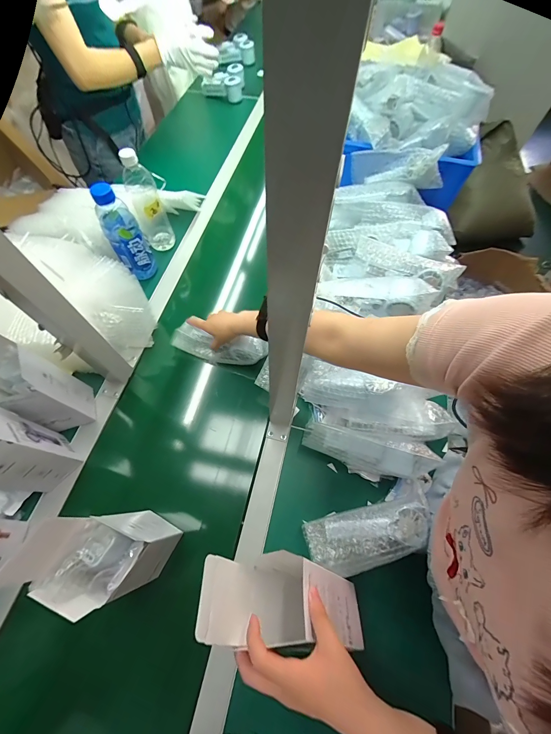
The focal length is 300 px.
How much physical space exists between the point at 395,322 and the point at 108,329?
49.7 centimetres

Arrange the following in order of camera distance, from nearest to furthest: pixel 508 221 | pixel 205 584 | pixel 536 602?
pixel 536 602 → pixel 205 584 → pixel 508 221

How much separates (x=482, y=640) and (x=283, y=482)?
1.207ft

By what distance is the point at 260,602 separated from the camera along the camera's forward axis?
13.42 inches

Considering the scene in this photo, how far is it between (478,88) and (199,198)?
707 mm

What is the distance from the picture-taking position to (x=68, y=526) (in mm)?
311

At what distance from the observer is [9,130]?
50.25 inches

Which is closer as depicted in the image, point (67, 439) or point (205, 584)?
point (205, 584)

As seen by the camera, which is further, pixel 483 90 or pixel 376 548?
pixel 483 90

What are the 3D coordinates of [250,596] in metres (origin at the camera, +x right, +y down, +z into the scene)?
(-0.029, 0.260, 0.335)

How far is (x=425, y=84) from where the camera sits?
667 mm

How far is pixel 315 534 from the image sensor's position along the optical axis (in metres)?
0.443

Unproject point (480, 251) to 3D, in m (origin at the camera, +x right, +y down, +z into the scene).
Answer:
(0.823, -0.462, 1.188)

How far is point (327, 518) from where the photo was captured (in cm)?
46.4

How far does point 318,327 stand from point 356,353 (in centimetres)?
7.8

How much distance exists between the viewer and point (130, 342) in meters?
0.600

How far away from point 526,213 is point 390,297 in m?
2.096

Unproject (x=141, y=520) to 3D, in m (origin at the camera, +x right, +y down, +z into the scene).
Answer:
(-0.186, 0.214, 0.412)

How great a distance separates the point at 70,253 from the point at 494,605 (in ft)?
2.500

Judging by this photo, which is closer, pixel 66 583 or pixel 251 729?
pixel 66 583

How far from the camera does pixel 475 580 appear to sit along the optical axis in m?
0.221

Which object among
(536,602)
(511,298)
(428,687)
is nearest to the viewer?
(536,602)

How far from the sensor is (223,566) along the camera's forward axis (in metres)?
0.322
